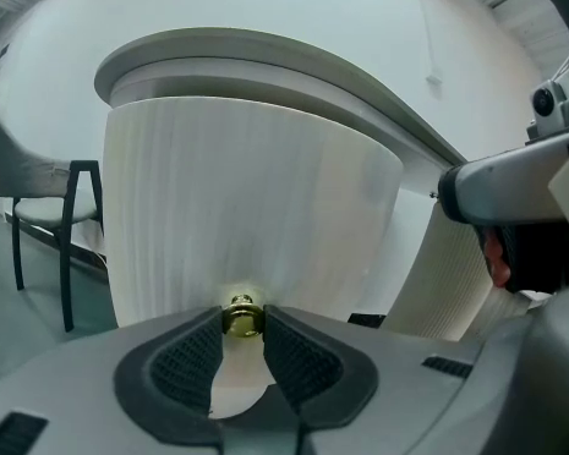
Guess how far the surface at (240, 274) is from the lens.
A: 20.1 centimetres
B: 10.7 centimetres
B
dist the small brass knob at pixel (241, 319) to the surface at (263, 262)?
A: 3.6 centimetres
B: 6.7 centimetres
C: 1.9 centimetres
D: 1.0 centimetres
A
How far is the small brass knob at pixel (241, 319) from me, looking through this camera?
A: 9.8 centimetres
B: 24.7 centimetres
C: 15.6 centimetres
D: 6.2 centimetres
A
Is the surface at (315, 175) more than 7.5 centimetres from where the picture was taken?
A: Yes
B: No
A
